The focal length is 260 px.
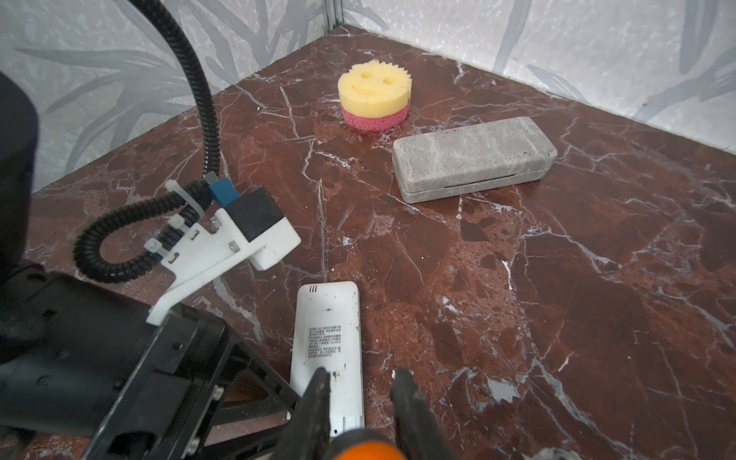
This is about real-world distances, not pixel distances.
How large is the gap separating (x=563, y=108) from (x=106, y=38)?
2.164 ft

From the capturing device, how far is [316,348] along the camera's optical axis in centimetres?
19.8

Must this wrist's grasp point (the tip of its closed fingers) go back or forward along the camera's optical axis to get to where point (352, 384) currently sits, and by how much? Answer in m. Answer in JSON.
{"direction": "forward", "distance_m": 0.090}

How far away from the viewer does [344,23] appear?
554 millimetres

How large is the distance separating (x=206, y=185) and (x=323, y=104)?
0.945 ft

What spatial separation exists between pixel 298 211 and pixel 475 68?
0.364 m

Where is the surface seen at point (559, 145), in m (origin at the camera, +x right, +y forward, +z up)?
(0.246, 0.315, 0.099)

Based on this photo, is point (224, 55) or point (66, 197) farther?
point (224, 55)

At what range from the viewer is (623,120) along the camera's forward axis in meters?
0.328

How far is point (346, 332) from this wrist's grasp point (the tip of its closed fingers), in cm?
11.1

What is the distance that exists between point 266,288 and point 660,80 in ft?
1.705

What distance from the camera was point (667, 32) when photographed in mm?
299

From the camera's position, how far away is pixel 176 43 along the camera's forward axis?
0.417 feet

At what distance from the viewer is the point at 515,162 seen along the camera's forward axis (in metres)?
0.262

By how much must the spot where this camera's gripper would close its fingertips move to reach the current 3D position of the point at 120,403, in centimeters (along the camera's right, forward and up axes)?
(-8.6, 0.1, -0.9)

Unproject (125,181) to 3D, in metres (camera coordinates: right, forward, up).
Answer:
(-0.312, 0.348, 0.064)

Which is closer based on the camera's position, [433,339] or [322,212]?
[433,339]

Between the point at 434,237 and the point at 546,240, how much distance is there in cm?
10.6

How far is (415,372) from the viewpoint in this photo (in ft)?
0.659

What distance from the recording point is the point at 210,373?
0.402 ft

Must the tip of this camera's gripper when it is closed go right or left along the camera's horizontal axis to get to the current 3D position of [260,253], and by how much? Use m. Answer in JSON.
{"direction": "left", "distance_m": 0.062}

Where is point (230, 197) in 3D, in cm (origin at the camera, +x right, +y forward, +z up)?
(-8.2, 16.7, 2.0)

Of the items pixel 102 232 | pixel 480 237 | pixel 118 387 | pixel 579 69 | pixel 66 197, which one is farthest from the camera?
pixel 579 69

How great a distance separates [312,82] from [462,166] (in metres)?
0.309

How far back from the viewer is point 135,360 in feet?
0.385

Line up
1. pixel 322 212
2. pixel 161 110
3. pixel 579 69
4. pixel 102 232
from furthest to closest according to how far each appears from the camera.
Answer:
pixel 161 110, pixel 579 69, pixel 322 212, pixel 102 232

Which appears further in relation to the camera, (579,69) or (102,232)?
(579,69)
